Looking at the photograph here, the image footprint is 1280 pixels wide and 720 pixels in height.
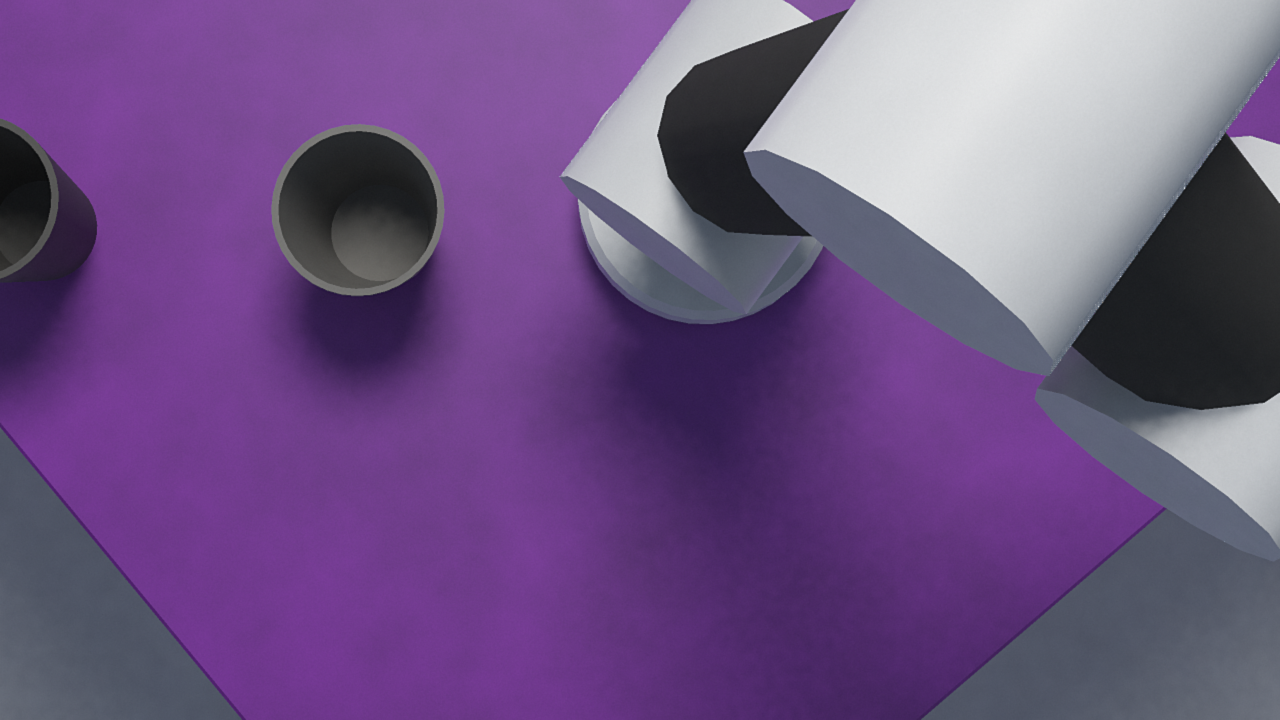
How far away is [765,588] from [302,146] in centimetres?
30.2

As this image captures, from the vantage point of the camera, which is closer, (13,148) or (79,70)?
(13,148)

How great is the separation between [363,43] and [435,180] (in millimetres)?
127

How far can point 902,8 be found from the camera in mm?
436

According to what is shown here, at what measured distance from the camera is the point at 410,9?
36.07 inches

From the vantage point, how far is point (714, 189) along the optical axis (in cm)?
65.0

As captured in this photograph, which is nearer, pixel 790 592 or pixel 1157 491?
pixel 1157 491

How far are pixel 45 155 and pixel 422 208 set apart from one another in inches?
7.12

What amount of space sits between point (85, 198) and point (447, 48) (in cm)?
18.6

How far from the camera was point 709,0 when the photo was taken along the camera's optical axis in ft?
2.400

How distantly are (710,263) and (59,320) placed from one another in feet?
1.183

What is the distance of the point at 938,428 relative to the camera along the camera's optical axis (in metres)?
0.913

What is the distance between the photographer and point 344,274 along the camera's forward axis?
2.895 feet

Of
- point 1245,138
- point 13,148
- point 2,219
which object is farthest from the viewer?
point 2,219

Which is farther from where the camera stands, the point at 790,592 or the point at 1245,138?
the point at 790,592

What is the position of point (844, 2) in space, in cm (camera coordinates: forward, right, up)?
(92.2, 10.0, 17.4)

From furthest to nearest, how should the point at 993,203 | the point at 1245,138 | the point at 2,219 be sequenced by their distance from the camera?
the point at 2,219, the point at 1245,138, the point at 993,203

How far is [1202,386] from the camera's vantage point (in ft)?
1.770

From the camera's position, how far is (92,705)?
5.854 feet

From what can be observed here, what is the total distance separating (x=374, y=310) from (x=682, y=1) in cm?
21.2

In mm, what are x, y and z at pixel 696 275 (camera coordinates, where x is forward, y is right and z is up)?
(744, 22, 33)

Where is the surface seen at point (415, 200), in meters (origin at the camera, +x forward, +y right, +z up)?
(0.908, -0.108, 0.077)

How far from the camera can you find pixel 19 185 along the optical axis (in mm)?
901
